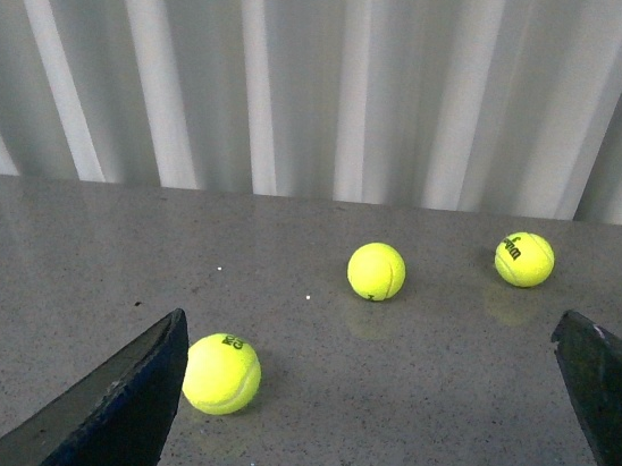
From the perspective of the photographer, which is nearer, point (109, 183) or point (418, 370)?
point (418, 370)

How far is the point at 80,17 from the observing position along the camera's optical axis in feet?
2.073

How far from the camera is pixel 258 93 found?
0.648m

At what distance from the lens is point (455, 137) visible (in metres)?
0.658

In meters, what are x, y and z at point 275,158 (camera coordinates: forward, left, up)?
(0.698, 0.054, 0.115)

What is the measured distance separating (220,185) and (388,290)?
385mm

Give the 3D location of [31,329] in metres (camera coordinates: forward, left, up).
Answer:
(0.471, 0.287, -0.099)

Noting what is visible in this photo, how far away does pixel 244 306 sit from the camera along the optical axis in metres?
0.511

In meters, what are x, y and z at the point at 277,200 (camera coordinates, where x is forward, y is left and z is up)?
(0.740, 0.054, 0.053)

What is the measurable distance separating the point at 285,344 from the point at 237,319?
64mm

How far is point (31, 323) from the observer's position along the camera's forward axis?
48.0 centimetres

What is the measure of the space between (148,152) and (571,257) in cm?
67.0

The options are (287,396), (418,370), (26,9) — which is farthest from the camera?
(26,9)

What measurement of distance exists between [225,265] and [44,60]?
1.334ft

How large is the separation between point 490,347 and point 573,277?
0.678 ft

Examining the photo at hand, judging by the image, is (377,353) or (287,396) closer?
(287,396)

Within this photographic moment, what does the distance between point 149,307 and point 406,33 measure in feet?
1.558

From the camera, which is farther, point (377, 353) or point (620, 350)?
point (377, 353)

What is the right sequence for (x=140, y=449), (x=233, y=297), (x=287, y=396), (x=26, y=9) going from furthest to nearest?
(x=26, y=9)
(x=233, y=297)
(x=287, y=396)
(x=140, y=449)

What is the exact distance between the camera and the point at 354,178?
28.04 inches

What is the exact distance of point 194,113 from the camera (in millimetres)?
691

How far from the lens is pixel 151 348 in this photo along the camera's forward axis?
0.084 meters

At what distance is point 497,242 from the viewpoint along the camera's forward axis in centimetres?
65.7
